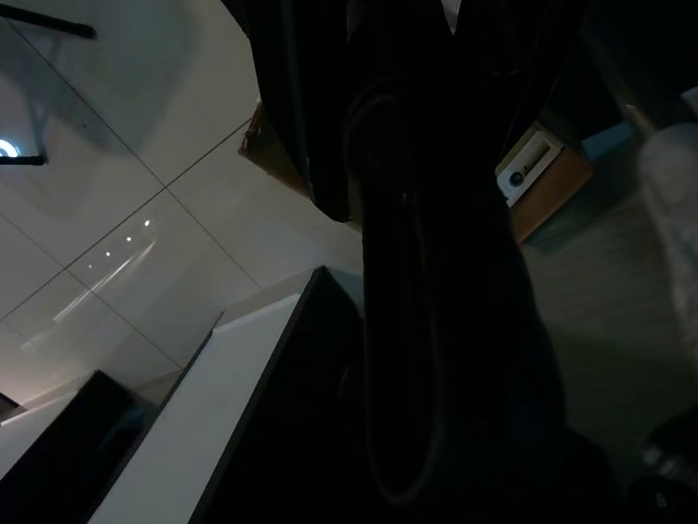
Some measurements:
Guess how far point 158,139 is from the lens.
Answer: 87.7 centimeters
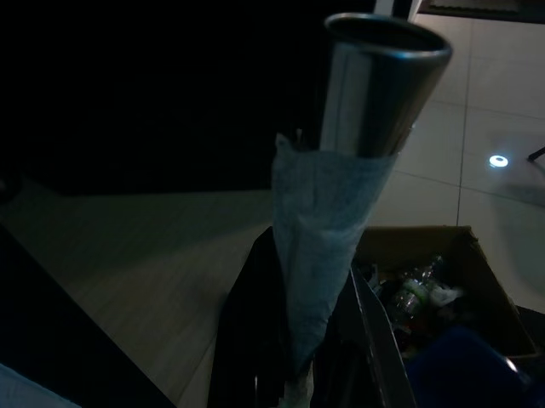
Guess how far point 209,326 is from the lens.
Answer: 82.1 centimeters
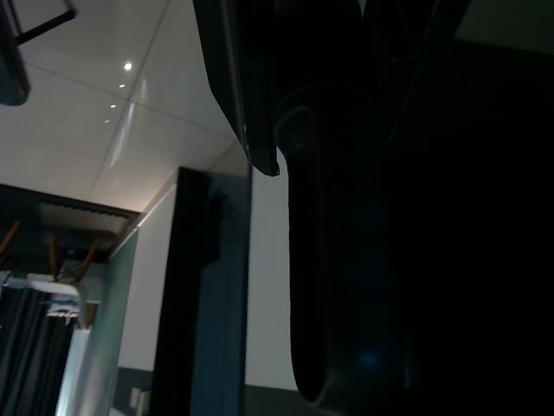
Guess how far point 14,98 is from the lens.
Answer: 75.3 centimeters
